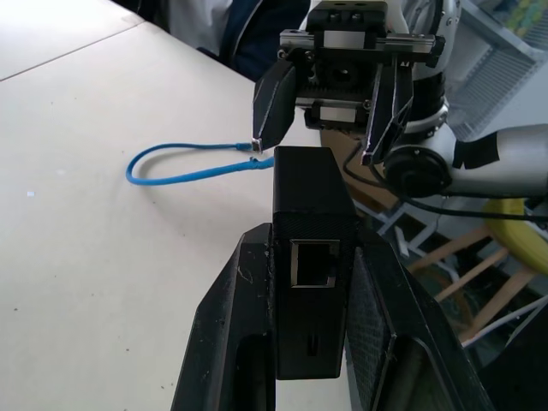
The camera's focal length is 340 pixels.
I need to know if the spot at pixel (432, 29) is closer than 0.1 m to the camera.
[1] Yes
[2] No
2
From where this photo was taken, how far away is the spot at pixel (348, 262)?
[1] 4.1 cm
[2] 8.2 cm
2
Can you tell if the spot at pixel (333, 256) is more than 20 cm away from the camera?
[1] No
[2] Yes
1
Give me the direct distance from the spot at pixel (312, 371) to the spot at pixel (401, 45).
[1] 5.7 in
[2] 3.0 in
1
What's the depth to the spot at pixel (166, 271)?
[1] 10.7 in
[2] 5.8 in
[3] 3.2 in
1
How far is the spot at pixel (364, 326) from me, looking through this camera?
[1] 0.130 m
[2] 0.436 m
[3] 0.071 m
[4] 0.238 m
3
